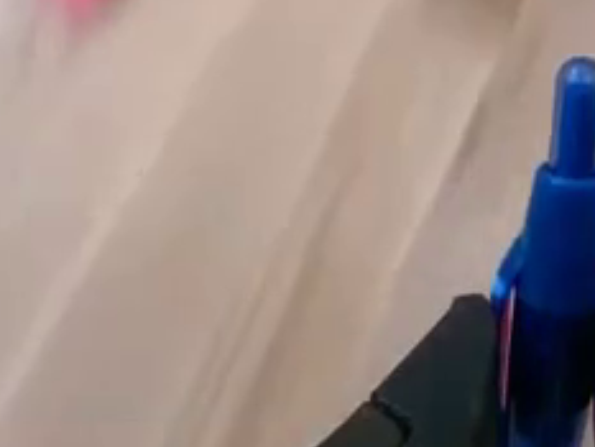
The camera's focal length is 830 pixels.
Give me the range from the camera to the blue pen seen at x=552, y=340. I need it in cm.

9.5 cm.

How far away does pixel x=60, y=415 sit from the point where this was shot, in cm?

26.7 cm.

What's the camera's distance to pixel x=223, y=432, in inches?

10.4 in.

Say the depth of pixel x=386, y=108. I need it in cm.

28.5 cm.

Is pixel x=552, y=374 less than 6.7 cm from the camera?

No.

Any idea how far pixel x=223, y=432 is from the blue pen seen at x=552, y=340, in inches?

7.2 in.

